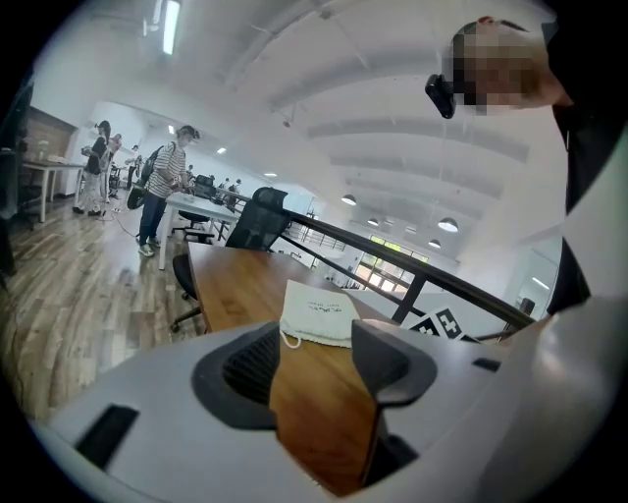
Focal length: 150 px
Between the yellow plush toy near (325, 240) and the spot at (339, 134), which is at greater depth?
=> I can't tell, because I don't see any yellow plush toy.
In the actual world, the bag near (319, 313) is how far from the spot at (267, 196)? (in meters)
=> 1.05m
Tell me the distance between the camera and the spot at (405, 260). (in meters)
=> 0.67m
